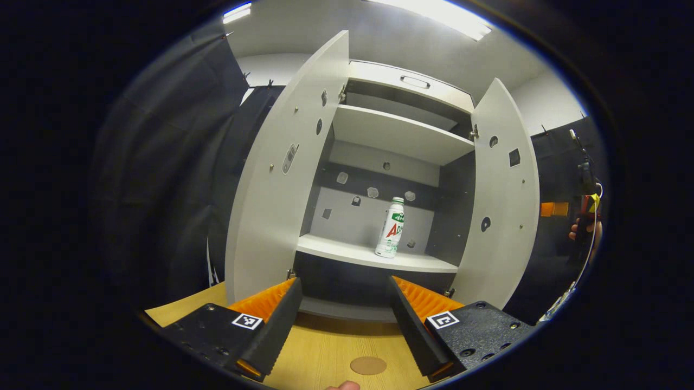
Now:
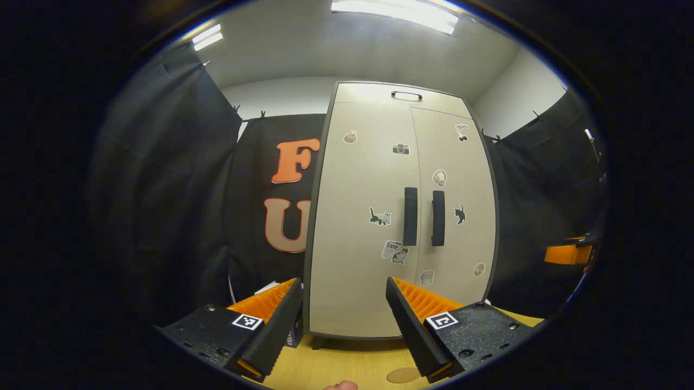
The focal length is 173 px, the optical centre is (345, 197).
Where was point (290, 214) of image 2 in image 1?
hidden
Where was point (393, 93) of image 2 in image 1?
[402, 77]
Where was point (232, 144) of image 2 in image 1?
[235, 107]
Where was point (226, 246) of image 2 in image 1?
[209, 207]
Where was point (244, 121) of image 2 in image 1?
[250, 87]
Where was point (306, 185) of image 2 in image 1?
hidden
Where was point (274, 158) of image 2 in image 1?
hidden
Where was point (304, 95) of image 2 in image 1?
hidden
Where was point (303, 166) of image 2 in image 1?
hidden
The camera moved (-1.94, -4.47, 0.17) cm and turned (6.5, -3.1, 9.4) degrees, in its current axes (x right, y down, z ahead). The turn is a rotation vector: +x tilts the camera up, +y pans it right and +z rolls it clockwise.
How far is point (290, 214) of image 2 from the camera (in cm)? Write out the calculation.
In image 1: hidden, so can't triangulate
Depth by eye ≈ 87.3 cm
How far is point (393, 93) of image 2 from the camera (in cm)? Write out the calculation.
In image 1: (402, 77)
Lens distortion: too large to triangulate
Depth by eye ≈ 49.8 cm
